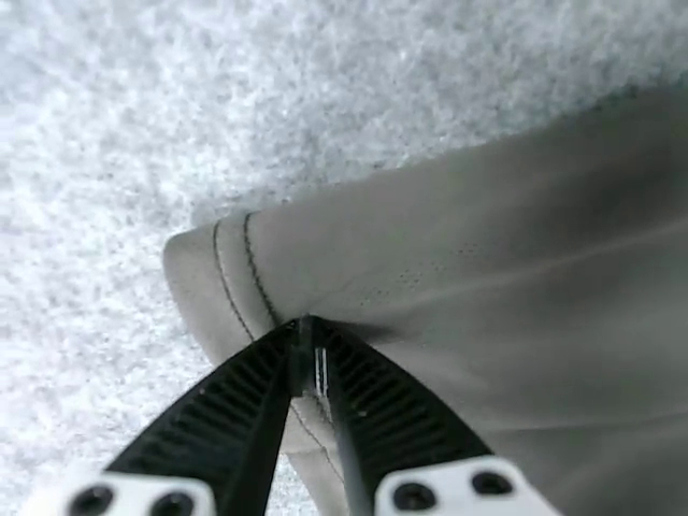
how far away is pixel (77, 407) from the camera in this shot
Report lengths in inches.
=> I'd say 5.5 inches.
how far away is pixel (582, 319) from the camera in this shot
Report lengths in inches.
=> I'd say 4.5 inches.
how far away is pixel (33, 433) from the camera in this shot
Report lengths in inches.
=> I'd say 5.8 inches.
